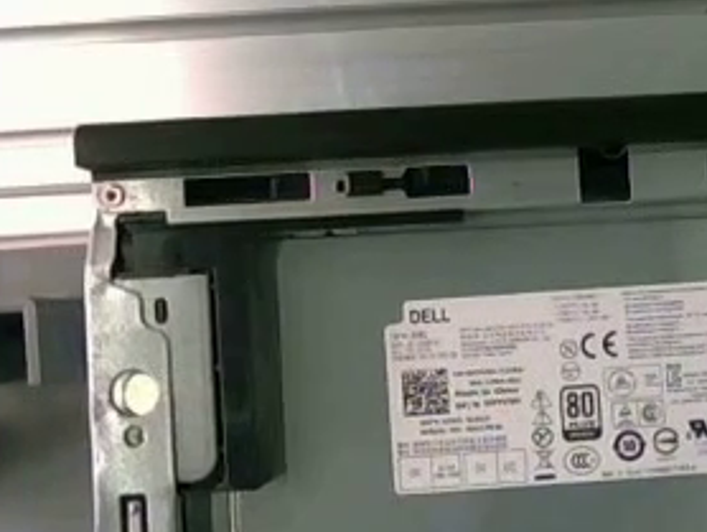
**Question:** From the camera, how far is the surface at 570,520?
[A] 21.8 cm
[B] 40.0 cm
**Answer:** [A] 21.8 cm

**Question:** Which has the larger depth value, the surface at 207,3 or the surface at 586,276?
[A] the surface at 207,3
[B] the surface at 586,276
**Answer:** [A] the surface at 207,3

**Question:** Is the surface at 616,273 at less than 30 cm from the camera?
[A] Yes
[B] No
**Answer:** [A] Yes

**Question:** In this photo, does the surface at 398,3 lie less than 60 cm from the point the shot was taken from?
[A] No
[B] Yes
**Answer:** [B] Yes

